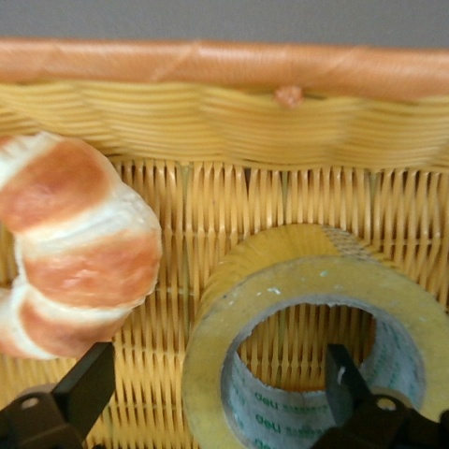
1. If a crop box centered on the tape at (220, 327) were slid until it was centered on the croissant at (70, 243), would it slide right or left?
Left.
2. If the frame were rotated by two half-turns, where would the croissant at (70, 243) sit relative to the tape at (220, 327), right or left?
Left.
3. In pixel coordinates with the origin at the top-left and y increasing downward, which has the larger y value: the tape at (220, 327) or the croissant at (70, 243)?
The tape.
